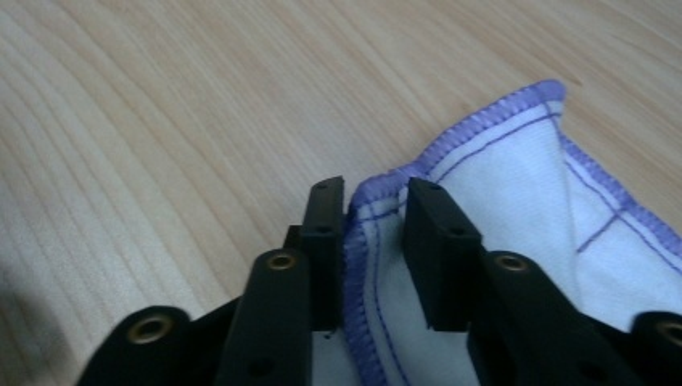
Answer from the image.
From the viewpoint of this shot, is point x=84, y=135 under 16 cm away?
yes
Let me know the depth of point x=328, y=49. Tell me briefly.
Its depth is about 15.4 cm.
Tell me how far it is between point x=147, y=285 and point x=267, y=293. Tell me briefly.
It's about 6.2 cm.
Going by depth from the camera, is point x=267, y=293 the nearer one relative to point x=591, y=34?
yes
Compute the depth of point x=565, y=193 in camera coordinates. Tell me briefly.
Around 9.8 cm.
